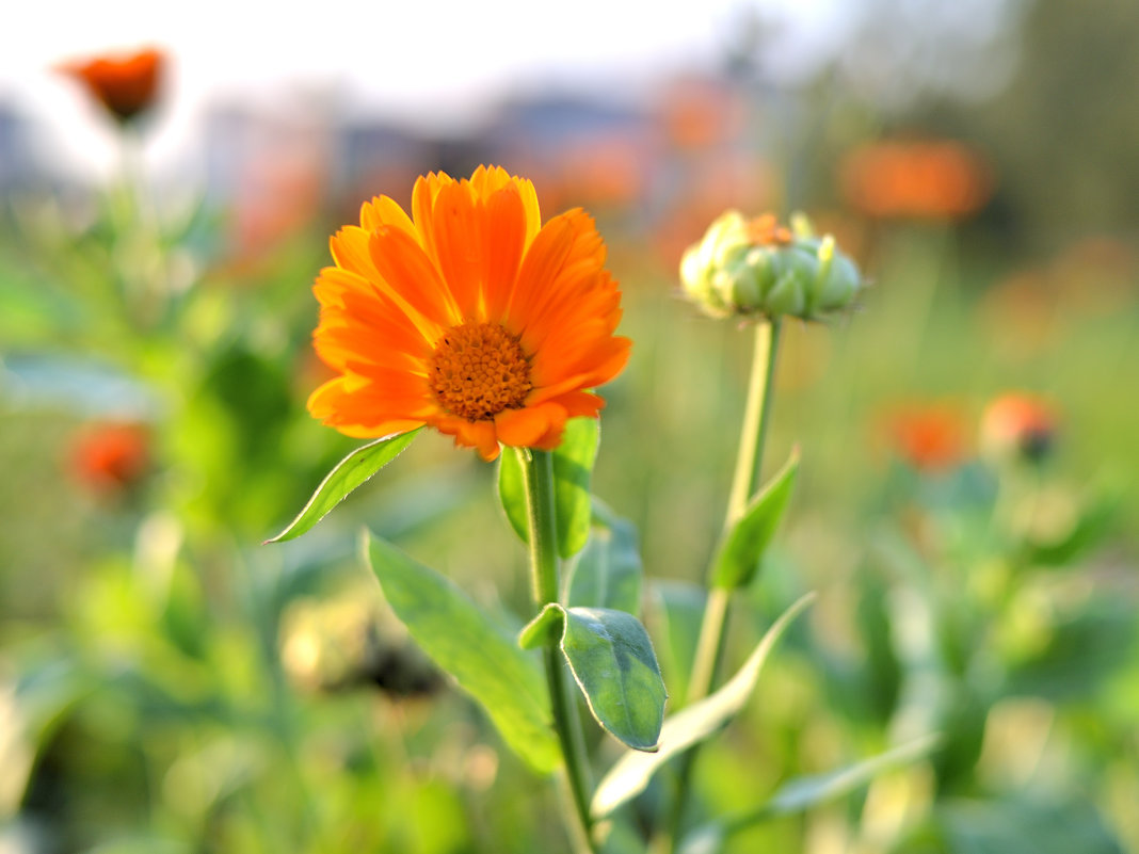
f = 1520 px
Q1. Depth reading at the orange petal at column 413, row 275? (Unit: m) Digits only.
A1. 0.244

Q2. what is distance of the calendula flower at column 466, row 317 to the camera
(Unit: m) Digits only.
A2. 0.252

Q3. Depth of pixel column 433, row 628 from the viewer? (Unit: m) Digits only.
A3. 0.278

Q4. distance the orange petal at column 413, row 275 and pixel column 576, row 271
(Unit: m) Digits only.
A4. 0.027

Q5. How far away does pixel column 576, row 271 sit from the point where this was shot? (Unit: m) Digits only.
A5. 0.239

